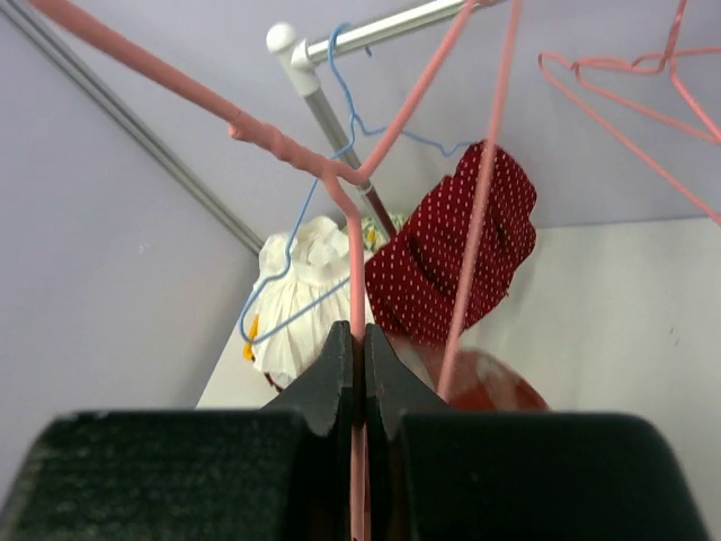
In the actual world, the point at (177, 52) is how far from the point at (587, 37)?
24.0 inches
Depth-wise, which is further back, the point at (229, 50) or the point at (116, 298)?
the point at (116, 298)
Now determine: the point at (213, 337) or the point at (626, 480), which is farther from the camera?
the point at (213, 337)
